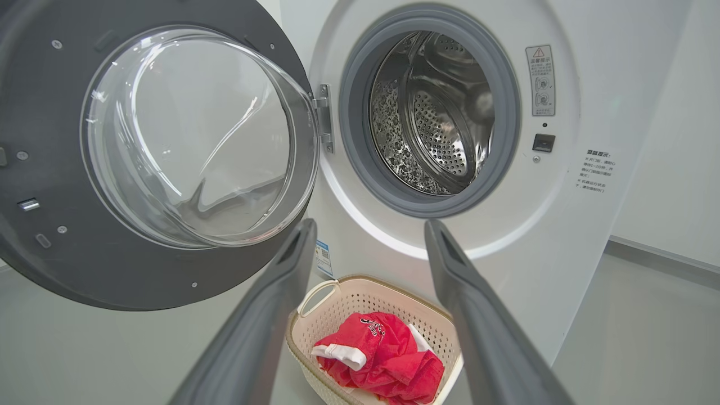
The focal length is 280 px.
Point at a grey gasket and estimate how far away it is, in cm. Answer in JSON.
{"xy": [360, 168], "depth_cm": 55.5}
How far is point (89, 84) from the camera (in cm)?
27.0
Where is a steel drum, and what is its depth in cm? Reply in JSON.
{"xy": [432, 124], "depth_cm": 48.3}
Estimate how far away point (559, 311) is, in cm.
41.4
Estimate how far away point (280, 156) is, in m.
0.441
